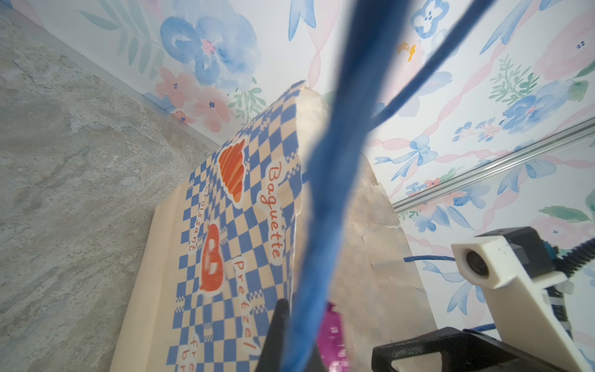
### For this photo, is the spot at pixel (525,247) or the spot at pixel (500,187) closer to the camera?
The spot at pixel (525,247)

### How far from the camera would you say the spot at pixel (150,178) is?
320 millimeters

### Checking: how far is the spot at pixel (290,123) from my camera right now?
138 millimeters

